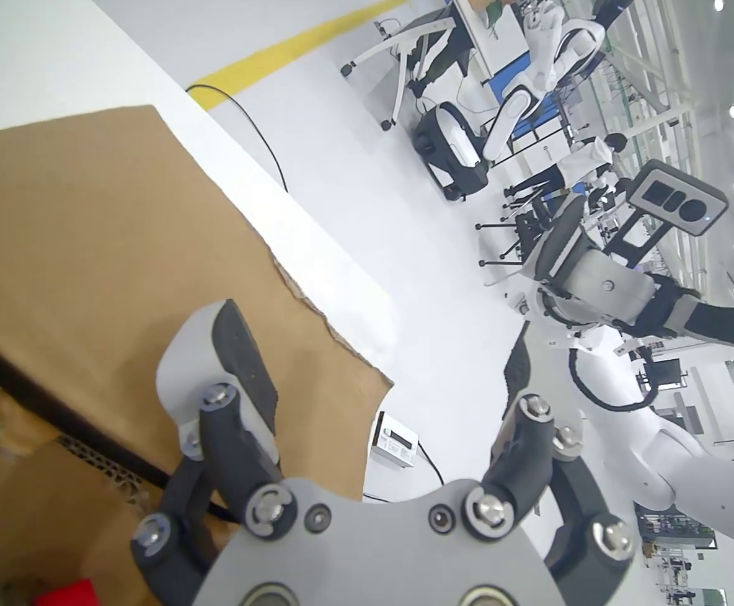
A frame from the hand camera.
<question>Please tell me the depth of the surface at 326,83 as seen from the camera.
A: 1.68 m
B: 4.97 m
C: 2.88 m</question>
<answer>A</answer>
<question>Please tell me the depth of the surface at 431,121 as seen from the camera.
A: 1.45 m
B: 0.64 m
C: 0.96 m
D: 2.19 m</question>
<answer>D</answer>
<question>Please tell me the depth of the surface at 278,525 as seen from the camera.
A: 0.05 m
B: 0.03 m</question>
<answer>A</answer>
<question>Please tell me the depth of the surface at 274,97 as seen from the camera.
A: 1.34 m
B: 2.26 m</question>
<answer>A</answer>
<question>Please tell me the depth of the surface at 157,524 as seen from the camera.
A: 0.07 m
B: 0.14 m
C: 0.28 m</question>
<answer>A</answer>
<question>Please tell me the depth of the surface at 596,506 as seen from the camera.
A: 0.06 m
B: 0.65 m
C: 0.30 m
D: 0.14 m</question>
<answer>A</answer>
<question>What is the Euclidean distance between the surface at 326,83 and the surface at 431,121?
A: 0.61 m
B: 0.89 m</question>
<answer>B</answer>
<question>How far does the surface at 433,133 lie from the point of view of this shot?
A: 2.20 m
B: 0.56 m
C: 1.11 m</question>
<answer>A</answer>
